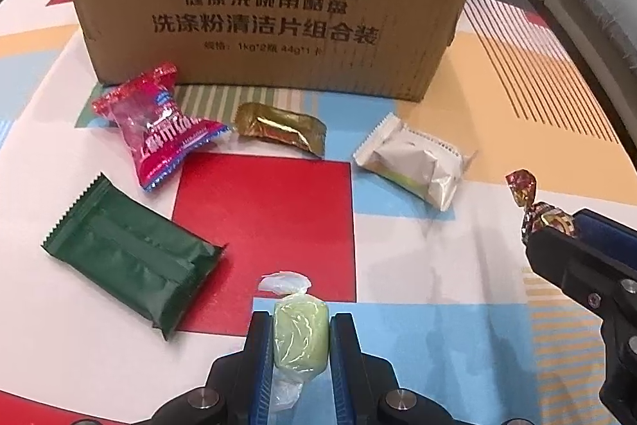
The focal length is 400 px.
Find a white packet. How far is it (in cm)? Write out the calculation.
Pixel: (411, 160)
Opposite edges: (399, 186), (425, 132)
Size in the image = sqrt((425 - 399)^2 + (186 - 132)^2) = 60 px
Physical size: about 3.4 cm
Distance from the camera = focal length * physical size / size in the image = 400 * 3.4 / 60 = 22.7 cm
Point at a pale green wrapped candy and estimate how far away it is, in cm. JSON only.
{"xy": [298, 333], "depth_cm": 12.0}
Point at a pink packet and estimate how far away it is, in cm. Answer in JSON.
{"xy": [157, 125], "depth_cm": 19.9}
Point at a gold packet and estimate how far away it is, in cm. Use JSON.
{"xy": [281, 127], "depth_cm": 22.2}
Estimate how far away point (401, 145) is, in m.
0.210
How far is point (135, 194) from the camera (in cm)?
20.9
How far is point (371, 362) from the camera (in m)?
0.097
